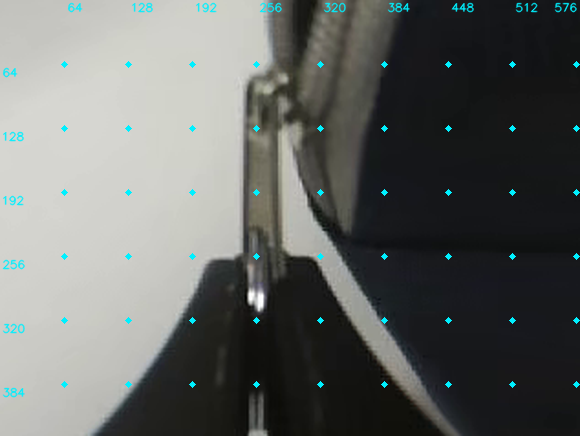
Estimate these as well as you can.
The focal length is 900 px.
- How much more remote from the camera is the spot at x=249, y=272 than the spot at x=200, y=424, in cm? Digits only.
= 3.2
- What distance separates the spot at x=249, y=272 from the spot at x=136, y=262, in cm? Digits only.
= 14.3
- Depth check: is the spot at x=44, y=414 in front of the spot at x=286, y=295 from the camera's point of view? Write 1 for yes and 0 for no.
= 0
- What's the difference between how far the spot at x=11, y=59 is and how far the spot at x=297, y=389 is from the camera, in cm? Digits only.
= 20.9
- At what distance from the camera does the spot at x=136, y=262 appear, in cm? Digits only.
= 25.1
